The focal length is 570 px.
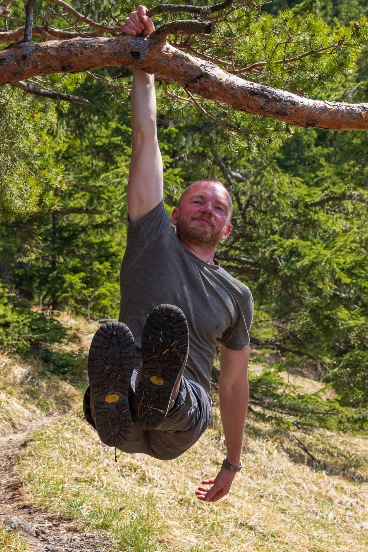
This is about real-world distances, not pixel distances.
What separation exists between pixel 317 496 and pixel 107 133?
742 cm

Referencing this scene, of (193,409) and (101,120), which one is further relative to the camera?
(101,120)

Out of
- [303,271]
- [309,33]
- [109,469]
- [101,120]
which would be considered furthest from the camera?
[101,120]

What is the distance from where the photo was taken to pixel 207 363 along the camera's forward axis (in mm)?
2874

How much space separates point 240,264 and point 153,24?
23.0 ft

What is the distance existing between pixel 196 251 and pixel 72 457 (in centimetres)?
366

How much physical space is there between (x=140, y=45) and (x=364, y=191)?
677 centimetres

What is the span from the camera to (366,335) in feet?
27.9

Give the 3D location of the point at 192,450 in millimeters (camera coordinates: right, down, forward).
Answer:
(105, 2275, 7293)

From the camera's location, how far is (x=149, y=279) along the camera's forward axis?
267 centimetres

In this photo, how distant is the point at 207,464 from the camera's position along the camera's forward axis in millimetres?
6964

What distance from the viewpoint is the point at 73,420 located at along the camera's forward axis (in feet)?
22.9

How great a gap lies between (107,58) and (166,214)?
749mm

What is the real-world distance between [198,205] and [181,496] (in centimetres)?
353

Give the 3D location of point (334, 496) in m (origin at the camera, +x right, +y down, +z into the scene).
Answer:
(1.97, 2.88, 7.26)

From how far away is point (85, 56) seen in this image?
8.70 ft

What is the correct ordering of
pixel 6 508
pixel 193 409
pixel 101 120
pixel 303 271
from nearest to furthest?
pixel 193 409 < pixel 6 508 < pixel 303 271 < pixel 101 120

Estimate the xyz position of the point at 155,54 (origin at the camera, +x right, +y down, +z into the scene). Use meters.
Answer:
(-0.13, -0.99, 2.61)

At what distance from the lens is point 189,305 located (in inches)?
107

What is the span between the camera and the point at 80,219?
12844 mm

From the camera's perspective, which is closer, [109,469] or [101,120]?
[109,469]

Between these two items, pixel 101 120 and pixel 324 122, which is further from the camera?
pixel 101 120

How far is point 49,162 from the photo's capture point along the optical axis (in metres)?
5.40
